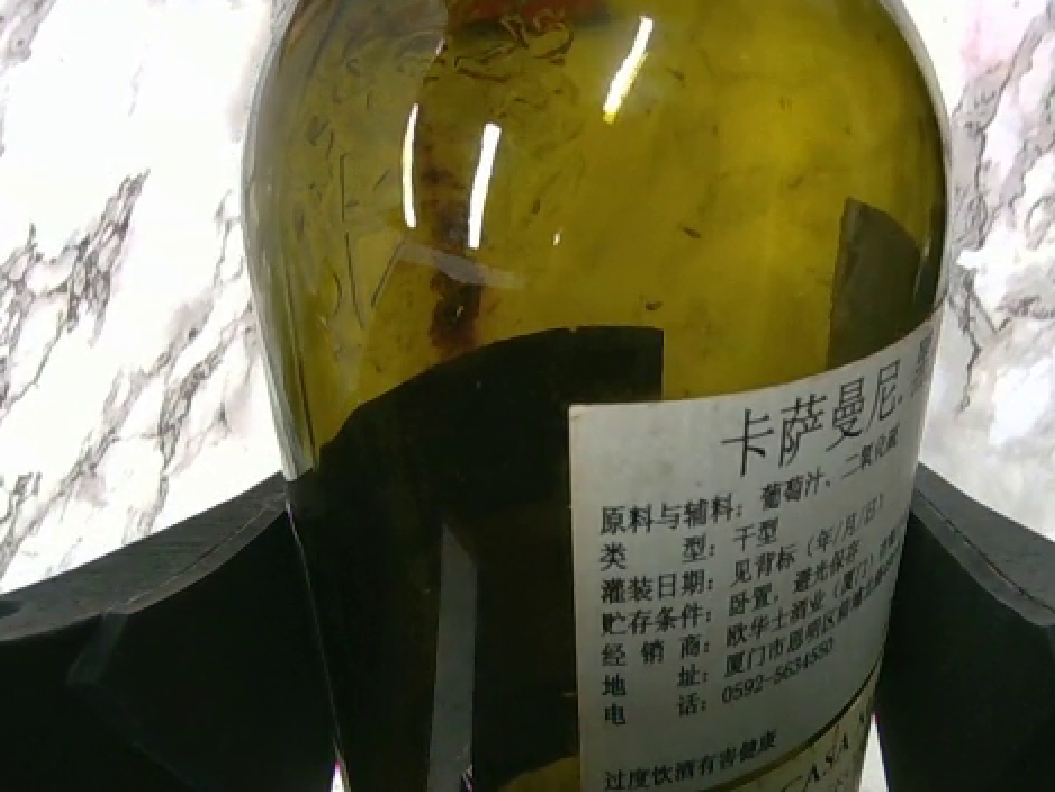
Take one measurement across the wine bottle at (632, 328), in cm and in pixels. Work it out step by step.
True size ≈ 6.3 cm
Edges: (262, 328), (932, 328)
Size in the image = 932 − 262 = 670 px
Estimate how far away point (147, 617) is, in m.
0.076
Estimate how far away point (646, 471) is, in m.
0.069
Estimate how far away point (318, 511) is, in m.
0.087
